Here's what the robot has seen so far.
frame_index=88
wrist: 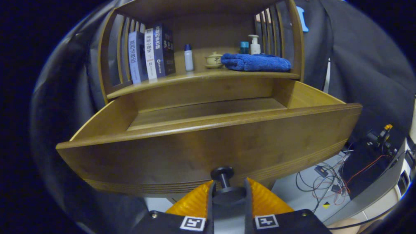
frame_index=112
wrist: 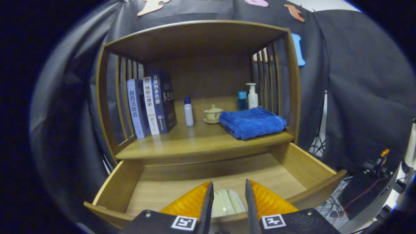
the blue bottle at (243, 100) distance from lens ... 57.3 centimetres
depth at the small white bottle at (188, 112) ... 55.4 centimetres
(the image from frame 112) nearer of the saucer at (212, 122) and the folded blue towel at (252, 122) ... the folded blue towel
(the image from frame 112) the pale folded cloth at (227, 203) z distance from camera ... 24.7 centimetres
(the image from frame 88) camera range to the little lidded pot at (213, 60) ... 48.5 centimetres
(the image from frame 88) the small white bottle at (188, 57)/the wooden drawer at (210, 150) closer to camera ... the wooden drawer
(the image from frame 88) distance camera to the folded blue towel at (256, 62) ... 30.4 centimetres
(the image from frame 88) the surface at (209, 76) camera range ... 30.0 centimetres
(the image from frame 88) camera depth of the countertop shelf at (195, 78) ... 30.1 centimetres
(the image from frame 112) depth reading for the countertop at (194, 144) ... 36.6 centimetres
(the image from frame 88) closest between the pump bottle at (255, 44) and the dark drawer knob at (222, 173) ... the dark drawer knob
